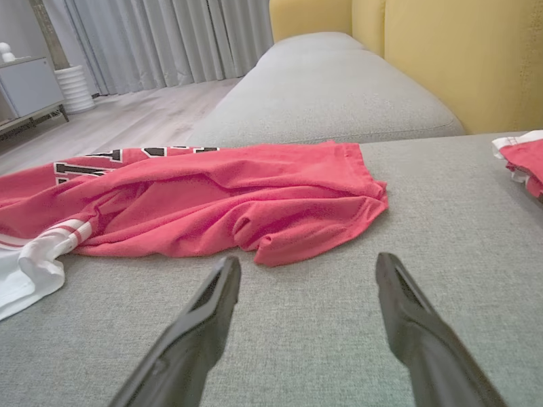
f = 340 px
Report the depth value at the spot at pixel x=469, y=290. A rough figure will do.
In camera coordinates, the spot at pixel x=469, y=290 has a depth of 0.18m.
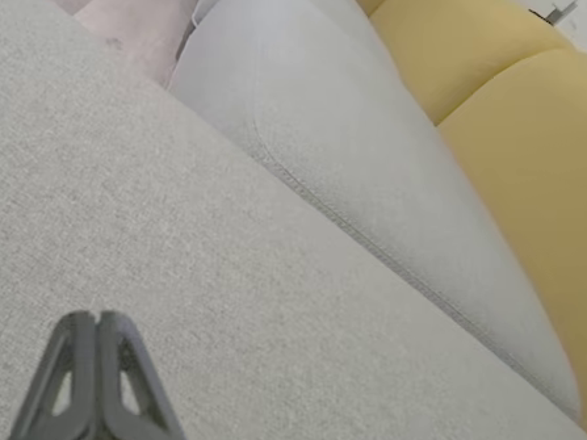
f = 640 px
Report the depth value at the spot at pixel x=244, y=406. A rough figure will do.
In camera coordinates, the spot at pixel x=244, y=406 has a depth of 0.24m.
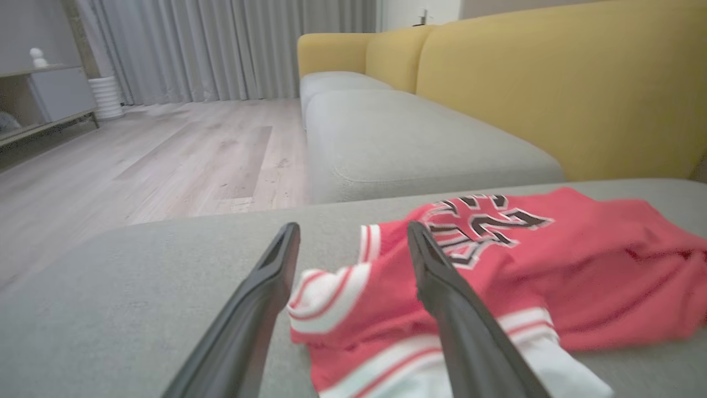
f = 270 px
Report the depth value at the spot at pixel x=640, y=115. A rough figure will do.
In camera coordinates, the spot at pixel x=640, y=115 has a depth of 0.50m.
